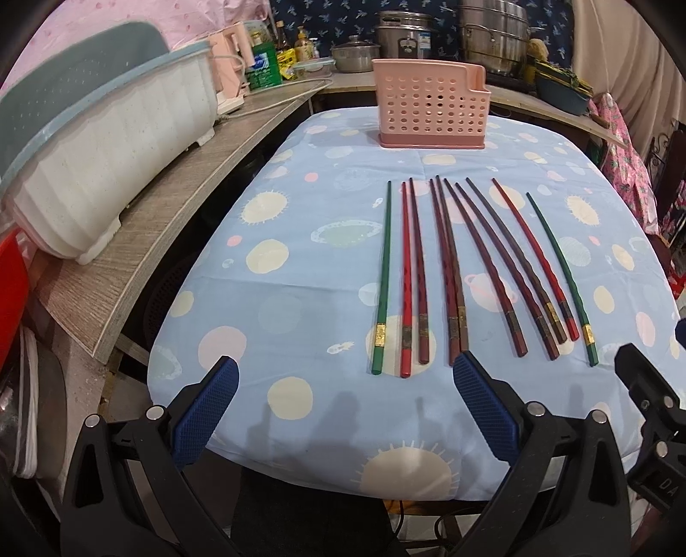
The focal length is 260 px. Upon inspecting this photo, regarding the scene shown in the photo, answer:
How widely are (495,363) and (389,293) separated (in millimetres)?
107

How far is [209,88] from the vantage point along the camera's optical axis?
0.313 metres

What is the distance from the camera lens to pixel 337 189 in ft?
1.068

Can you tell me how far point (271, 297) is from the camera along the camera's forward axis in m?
0.236

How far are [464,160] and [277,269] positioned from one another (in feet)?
1.020

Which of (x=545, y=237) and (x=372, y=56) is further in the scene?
(x=372, y=56)

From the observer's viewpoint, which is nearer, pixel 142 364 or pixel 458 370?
pixel 458 370

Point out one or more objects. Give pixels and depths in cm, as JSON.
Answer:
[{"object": "pink perforated utensil basket", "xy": [428, 112], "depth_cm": 33.1}, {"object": "blue dotted tablecloth", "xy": [299, 266], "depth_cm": 25.4}, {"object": "wooden counter", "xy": [171, 205], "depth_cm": 25.3}]

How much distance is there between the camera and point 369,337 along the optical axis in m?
0.201

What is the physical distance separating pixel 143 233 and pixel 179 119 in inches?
7.52

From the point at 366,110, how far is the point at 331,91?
18.1cm

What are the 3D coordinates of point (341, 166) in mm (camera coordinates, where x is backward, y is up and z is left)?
(-360, 161, 4)

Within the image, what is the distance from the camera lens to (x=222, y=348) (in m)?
0.208

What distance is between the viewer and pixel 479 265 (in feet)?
0.744

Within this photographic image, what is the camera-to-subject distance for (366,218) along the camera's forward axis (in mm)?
283

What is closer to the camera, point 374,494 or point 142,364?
point 374,494

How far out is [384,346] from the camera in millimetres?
195

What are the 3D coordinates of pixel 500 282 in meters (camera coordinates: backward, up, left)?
(-0.207, -0.004, -0.141)
